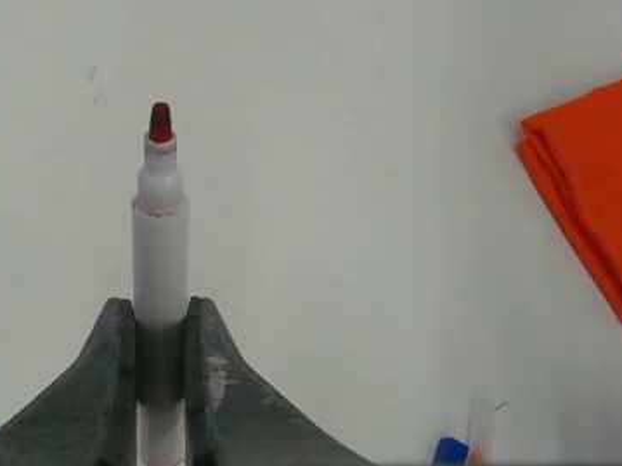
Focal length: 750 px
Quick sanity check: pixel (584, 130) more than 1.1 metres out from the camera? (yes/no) No
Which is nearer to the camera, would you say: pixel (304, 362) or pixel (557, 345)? pixel (304, 362)
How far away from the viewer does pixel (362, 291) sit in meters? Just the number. 0.451
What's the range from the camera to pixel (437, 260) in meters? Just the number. 0.483
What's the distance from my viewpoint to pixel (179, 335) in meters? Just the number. 0.122
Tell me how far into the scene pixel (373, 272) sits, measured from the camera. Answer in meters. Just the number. 0.460
